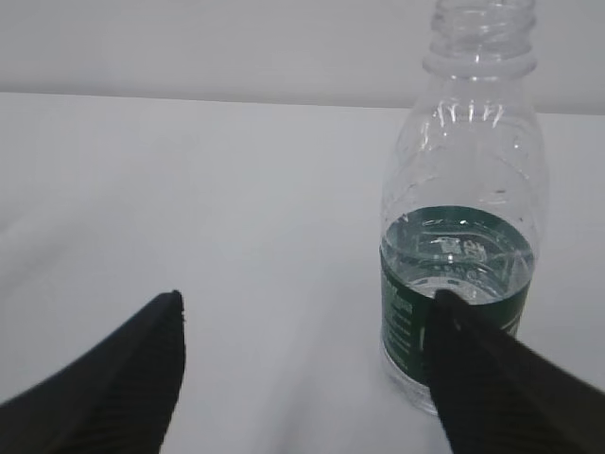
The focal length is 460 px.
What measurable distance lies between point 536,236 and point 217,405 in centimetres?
21.8

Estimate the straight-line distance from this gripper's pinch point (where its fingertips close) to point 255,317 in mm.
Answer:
158

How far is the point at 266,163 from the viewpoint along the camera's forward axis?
0.415 meters

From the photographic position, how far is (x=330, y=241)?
12.68 inches

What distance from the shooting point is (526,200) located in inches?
13.19

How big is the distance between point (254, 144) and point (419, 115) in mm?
164

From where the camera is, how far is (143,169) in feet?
1.383

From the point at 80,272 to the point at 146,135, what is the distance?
0.663 feet

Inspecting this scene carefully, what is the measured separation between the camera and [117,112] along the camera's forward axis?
532 millimetres

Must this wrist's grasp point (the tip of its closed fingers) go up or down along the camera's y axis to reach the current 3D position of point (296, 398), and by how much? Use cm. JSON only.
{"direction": "down", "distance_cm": 6.7}

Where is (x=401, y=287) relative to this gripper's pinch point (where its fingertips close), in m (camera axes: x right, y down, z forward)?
(0.038, 0.004, 0.058)

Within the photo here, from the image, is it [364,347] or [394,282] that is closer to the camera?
[394,282]

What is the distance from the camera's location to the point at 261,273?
30.2 centimetres

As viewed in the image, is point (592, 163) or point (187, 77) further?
point (187, 77)

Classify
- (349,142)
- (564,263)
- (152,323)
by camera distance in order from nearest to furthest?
(152,323), (564,263), (349,142)

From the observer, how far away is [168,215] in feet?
1.187

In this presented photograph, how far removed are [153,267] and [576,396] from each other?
11.11 inches

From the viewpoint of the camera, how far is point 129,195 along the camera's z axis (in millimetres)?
390

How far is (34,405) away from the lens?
71mm

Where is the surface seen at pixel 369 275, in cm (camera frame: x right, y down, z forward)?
(4.1, 4.2, 29.2)

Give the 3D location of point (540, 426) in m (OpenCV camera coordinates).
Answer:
(0.033, 0.030, 0.066)

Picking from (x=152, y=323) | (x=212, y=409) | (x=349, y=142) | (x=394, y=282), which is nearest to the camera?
(x=152, y=323)

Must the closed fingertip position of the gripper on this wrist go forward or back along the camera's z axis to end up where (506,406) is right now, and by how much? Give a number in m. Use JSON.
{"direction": "back", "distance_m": 0.044}

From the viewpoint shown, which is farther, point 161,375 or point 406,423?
point 406,423

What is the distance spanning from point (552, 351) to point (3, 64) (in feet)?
2.315

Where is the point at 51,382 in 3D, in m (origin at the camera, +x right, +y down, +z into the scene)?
(-0.042, 0.029, 0.078)

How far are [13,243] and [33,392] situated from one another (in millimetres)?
321
